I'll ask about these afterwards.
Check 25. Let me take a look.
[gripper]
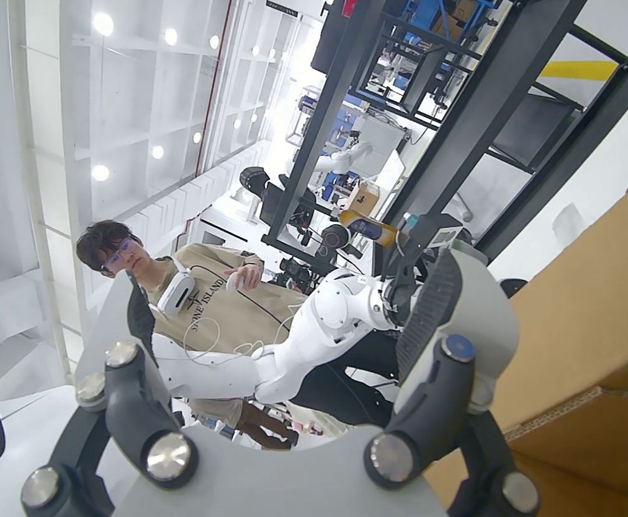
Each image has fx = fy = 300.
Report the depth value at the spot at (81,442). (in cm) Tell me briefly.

The depth is 7.0 cm.

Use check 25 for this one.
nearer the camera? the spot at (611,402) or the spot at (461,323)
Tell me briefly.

the spot at (461,323)

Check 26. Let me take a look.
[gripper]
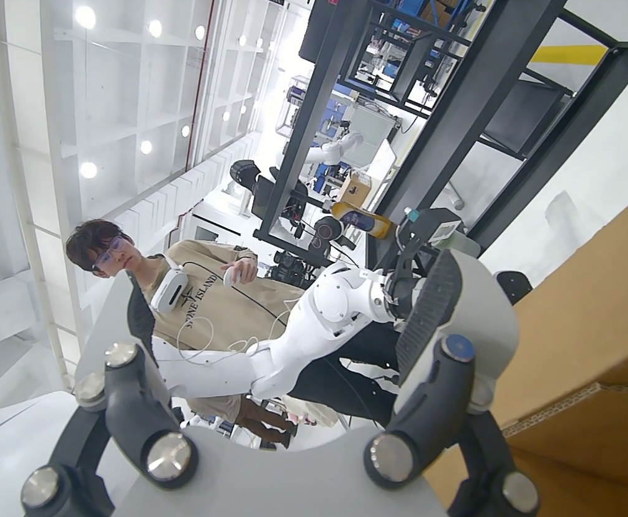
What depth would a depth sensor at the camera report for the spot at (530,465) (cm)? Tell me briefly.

About 22.9 cm from the camera.

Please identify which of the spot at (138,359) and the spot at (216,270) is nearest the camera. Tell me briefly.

The spot at (138,359), it seems.

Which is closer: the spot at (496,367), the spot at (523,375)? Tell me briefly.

The spot at (496,367), it seems.

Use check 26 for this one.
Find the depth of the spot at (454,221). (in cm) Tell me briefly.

I'd estimate 39.2 cm.

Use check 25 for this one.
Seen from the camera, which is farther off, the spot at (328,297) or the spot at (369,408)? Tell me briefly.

The spot at (369,408), I'd say.

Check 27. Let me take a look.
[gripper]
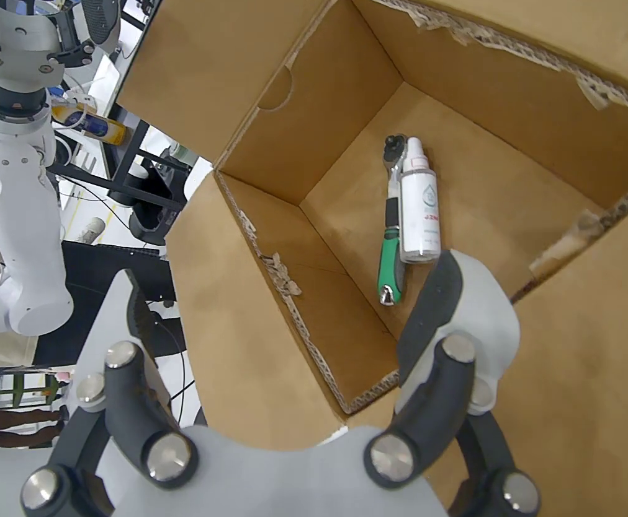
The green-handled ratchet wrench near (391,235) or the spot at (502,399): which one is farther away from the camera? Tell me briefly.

I'd go with the green-handled ratchet wrench near (391,235).

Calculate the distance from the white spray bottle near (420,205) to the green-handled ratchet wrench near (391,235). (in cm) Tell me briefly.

It's about 4.9 cm.

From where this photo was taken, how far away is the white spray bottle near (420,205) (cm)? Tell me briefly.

Roughly 31.7 cm.

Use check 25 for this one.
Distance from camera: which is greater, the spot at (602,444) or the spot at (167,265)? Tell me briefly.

Looks like the spot at (167,265).

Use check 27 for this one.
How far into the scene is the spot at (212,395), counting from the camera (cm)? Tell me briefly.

It's 27.8 cm away.

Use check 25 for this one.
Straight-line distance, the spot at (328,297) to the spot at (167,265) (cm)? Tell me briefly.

approx 80.5 cm

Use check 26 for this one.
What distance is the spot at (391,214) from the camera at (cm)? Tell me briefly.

It's roughly 89.4 cm from the lens.

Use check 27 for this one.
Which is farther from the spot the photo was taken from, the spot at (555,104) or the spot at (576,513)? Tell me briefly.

The spot at (555,104) is further.

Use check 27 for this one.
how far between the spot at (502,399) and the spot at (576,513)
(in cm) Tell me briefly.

My estimate is 5.5 cm.

